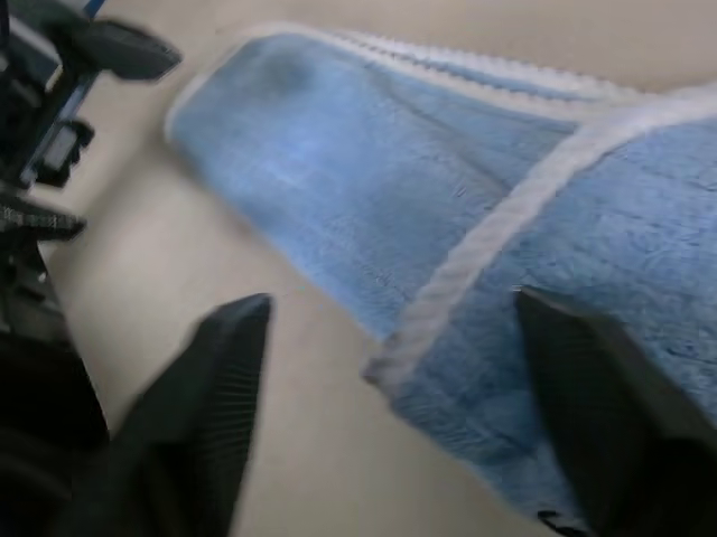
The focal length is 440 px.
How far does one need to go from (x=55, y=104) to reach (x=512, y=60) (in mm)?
205

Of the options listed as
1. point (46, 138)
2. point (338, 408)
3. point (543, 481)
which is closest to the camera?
point (543, 481)

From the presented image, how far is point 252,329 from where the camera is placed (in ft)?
0.284

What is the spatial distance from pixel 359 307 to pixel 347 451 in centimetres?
4.6

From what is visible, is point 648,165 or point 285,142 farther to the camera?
point 285,142

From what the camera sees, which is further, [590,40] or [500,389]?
[590,40]

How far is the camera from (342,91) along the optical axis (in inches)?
7.39

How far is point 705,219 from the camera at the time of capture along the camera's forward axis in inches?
3.44

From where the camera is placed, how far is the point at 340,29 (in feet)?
0.714

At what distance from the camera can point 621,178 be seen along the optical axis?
98 millimetres

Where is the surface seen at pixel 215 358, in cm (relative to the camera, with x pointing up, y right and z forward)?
(-1.4, -2.2, 7.0)

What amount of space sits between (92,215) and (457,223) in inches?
11.37

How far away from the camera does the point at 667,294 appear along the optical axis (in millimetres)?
87

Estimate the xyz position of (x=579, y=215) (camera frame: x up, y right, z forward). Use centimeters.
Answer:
(1.2, 5.1, 9.9)

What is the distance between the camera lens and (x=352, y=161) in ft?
0.535

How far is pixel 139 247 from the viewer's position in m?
0.263

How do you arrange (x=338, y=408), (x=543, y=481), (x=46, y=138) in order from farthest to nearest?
(x=46, y=138), (x=338, y=408), (x=543, y=481)

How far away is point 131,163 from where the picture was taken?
1.002 feet

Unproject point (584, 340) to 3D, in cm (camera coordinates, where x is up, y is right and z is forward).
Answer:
(-1.2, 3.8, 7.3)

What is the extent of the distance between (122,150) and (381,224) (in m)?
0.260

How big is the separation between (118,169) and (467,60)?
258 millimetres

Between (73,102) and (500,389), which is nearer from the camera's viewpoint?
(500,389)

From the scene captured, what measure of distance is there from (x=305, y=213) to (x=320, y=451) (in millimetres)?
86
